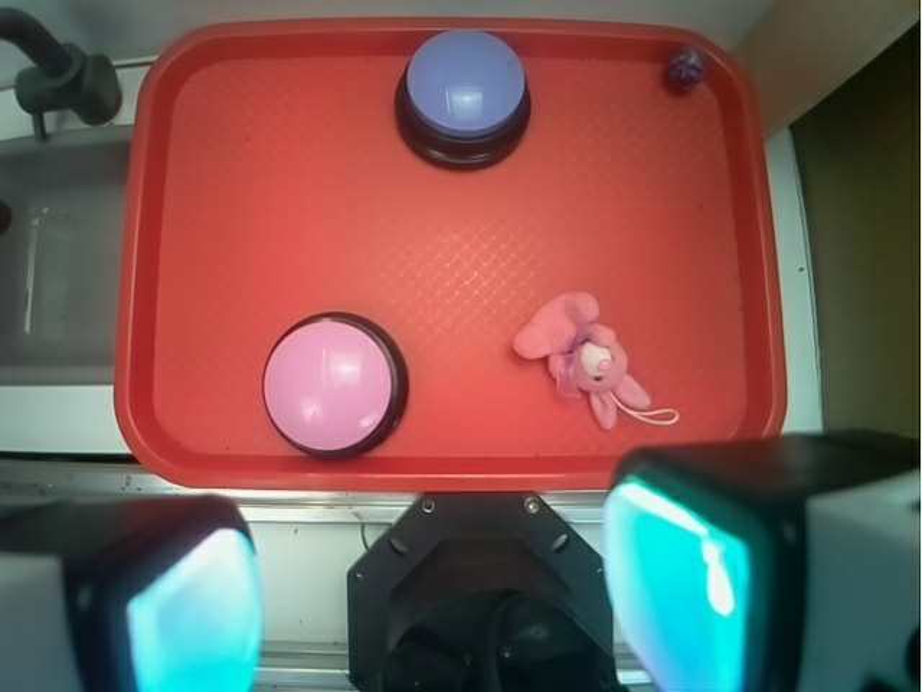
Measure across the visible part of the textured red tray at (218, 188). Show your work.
Real size ≈ 41.0 cm
Edges: (123, 255), (774, 255)
Size in pixels = 774 - 123 = 651 px
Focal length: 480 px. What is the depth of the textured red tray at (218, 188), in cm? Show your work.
Distance from the camera = focal length · real size / size in pixels = 480 · 41.0 / 651 = 30.2 cm
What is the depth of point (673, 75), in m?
0.307
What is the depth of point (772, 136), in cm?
30.6
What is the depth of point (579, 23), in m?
0.310
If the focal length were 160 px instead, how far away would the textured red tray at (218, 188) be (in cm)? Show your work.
Distance from the camera = focal length · real size / size in pixels = 160 · 41.0 / 651 = 10.1 cm
